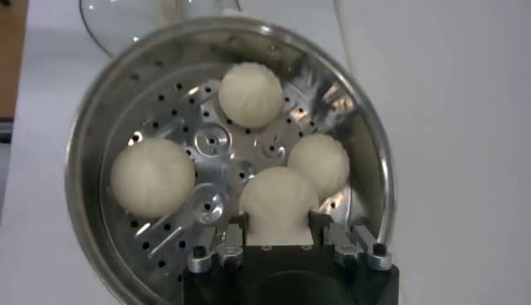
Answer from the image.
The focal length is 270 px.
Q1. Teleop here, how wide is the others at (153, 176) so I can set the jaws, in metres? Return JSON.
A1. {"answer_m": 0.071}

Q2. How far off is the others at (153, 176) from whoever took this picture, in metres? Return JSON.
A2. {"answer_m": 0.230}

